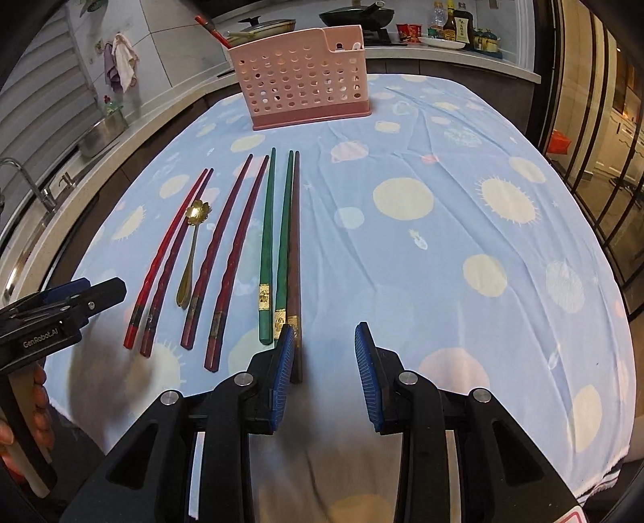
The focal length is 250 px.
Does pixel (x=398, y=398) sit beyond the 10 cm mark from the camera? No
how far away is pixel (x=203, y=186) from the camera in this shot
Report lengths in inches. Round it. Pixel (x=203, y=186) sits about 10 in away.
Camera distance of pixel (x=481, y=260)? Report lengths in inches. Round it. 6 in, roughly.
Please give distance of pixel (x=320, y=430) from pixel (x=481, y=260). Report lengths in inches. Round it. The distance is about 6 in.
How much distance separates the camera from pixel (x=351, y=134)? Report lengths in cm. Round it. It's about 27 cm away.
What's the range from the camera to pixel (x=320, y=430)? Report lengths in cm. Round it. The depth is 11 cm.
